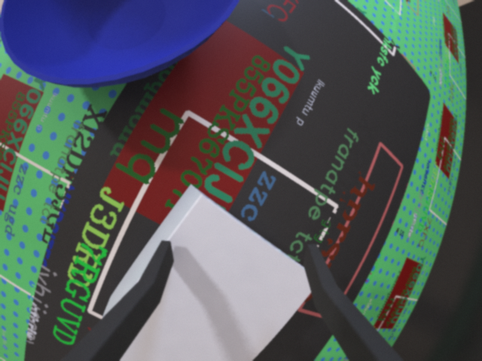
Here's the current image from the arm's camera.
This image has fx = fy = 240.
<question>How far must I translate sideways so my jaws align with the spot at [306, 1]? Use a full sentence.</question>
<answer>The arm's lateral step to align the jaws with the spot at [306, 1] is 2.6 in to the right.</answer>
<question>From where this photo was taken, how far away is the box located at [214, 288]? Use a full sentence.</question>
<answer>The z-distance from the camera to the box located at [214, 288] is 4.6 in.</answer>
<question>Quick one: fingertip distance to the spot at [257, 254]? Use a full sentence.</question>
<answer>The spot at [257, 254] is located 0.8 in from the end effector's fingertips.</answer>
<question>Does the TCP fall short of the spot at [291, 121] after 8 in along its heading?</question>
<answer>No.</answer>
